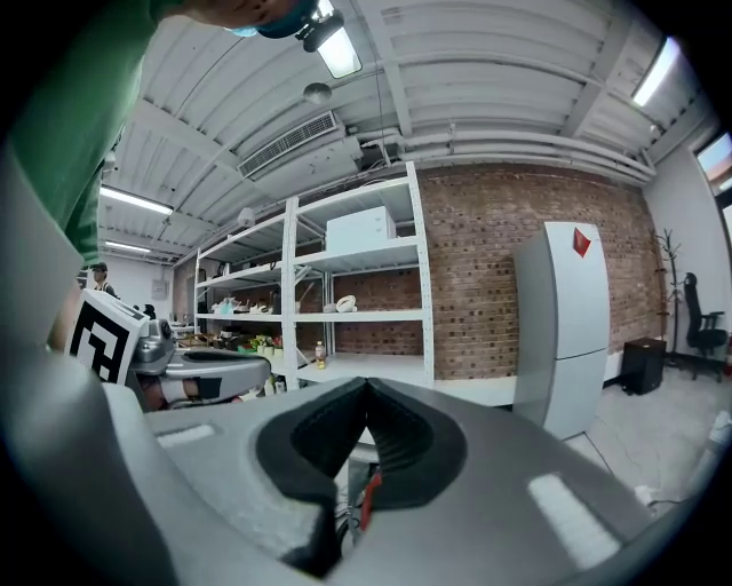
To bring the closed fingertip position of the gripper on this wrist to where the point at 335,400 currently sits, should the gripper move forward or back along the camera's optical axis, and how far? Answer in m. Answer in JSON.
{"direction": "back", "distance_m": 0.027}

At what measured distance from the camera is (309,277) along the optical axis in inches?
71.65

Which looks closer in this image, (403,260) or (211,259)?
(403,260)

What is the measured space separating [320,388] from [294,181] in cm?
225.4

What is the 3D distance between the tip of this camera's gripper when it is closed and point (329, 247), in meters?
1.14

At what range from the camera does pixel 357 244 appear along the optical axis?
1079 mm

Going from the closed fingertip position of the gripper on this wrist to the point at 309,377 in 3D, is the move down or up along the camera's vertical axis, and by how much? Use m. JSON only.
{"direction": "down", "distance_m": 0.527}

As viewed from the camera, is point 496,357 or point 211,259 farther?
point 211,259

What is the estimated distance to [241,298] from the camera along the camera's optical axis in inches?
90.65

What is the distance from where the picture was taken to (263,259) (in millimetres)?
2131

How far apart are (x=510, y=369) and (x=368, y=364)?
50.38 inches

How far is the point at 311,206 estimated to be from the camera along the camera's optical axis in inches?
46.75

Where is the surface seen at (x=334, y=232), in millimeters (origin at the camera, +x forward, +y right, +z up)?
(1146, -228, 423)

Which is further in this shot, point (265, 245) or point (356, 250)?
point (265, 245)

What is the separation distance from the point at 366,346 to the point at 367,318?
0.78m

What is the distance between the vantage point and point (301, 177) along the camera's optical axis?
1.66 m

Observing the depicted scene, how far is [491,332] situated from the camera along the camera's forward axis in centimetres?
130.4

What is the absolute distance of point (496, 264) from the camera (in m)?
1.31

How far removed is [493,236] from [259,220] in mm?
3063

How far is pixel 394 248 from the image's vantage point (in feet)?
3.29

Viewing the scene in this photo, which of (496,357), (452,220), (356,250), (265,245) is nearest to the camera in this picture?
(356,250)

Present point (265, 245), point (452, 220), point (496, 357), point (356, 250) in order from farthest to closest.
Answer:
point (265, 245) > point (452, 220) > point (496, 357) > point (356, 250)

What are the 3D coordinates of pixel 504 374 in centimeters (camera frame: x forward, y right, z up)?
(122.5, 123.5, -72.7)

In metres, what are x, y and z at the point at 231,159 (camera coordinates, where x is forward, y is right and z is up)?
(1.368, -1.560, 1.544)

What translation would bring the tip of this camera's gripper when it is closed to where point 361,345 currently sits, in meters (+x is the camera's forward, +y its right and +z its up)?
(1.570, -0.048, -0.456)

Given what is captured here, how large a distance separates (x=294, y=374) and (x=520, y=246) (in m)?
1.98

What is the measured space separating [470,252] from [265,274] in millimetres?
1874
